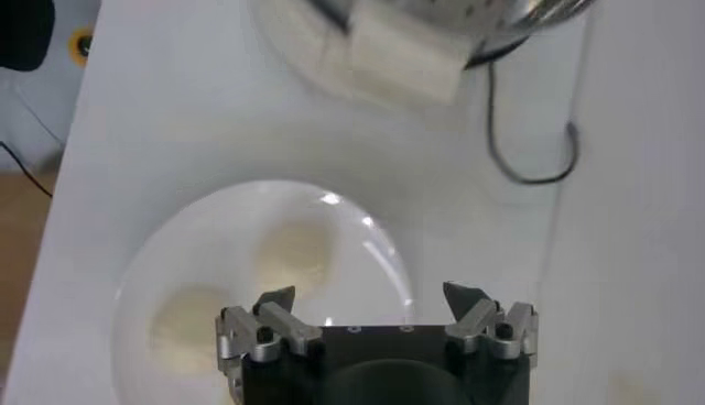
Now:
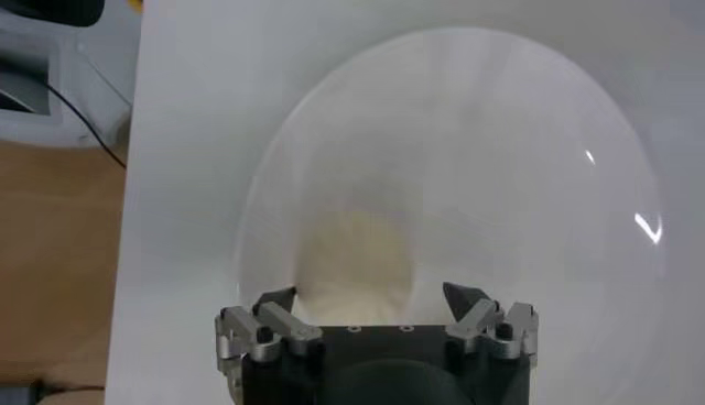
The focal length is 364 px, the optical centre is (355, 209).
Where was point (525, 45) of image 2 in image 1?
[323, 194]
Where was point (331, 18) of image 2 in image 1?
[199, 162]
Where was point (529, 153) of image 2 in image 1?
[329, 258]
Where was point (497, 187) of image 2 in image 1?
[305, 279]
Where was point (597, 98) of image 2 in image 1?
[372, 228]
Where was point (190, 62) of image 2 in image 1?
[94, 186]
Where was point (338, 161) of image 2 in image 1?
[191, 258]
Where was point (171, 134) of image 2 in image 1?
[74, 233]
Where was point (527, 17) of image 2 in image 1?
[338, 167]
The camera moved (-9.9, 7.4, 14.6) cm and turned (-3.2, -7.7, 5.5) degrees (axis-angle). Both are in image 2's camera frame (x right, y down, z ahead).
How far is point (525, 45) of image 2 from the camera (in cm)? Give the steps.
In image 1: (323, 194)
Lens distortion: small
With the camera's turn undone = (323, 194) rotated by (3.2, 7.7, -5.5) degrees = (370, 174)
Disparity in x = 370 - 525 = -155 px
Pixels from centre = 370 - 355 = 15 px
Depth = (focal length * move right - pixels from centre * move ahead) / disparity = (364 * (-9.9) - 15 * 14.6) / (-155) = (-3603.6 - 219) / (-155) = -3822.6 / (-155) = 24.7 cm
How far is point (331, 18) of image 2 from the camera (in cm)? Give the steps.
In image 1: (199, 162)
Lens distortion: small
With the camera's turn undone = (199, 162) rotated by (3.2, 7.7, -5.5) degrees = (249, 156)
Disparity in y = 156 - 18 = 138 px
Pixels from centre = 156 - 209 = -53 px
Depth = (focal length * move down - pixels from centre * move ahead) / disparity = (364 * 7.4 - (-53) * 14.6) / 138 = (2693.6 - (-773.8)) / 138 = 3467.4 / 138 = 25.1 cm
